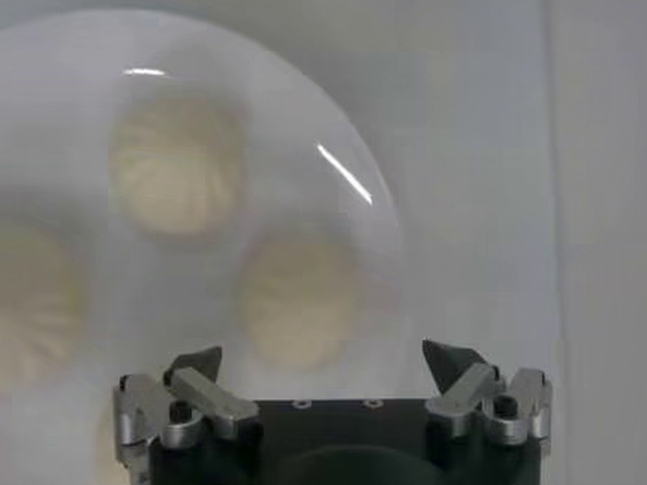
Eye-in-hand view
Prompt: From this vantage point, how far off is pixel (644, 286)?
(A) 28 centimetres
(B) 40 centimetres
(C) 19 centimetres
(D) 57 centimetres
Response: (B)

Prompt: What's the z-distance of pixel (646, 461) from the camera?
(A) 39 centimetres
(B) 23 centimetres
(C) 14 centimetres
(D) 8 centimetres
Response: (A)

Prompt: From where this photo was taken, how far away is pixel (575, 178)?
(A) 45 centimetres
(B) 73 centimetres
Response: (A)

